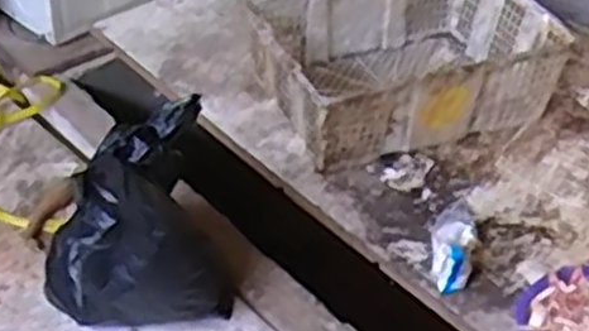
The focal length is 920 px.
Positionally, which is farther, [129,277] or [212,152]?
[212,152]

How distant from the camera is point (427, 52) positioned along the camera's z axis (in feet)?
5.882

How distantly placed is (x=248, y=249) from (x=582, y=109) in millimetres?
643

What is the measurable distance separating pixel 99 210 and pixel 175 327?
0.211 meters

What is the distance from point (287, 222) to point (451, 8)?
61.3 centimetres

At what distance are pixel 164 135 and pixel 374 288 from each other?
0.380 m

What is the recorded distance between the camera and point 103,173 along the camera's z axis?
3.645 feet

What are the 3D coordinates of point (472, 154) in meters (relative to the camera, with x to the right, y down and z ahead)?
(0.290, -0.019, 1.548)

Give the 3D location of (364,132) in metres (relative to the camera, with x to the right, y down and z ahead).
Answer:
(0.109, -0.053, 1.456)

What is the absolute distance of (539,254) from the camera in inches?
53.80

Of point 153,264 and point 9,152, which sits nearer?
point 153,264

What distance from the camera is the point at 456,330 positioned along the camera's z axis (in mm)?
1265

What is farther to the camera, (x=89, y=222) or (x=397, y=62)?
(x=397, y=62)

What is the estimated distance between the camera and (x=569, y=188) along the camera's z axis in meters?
1.484

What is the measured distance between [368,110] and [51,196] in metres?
0.514

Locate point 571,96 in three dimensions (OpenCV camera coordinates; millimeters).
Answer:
(486, -122, 1668)

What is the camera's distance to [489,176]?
151.1cm

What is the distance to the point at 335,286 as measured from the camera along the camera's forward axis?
4.474 feet

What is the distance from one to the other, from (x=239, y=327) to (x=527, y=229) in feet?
1.508

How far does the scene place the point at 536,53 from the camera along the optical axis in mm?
1521

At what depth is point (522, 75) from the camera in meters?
1.532

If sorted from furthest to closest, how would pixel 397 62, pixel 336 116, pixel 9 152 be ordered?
pixel 397 62 > pixel 9 152 > pixel 336 116

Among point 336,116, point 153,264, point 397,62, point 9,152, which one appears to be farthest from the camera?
point 397,62
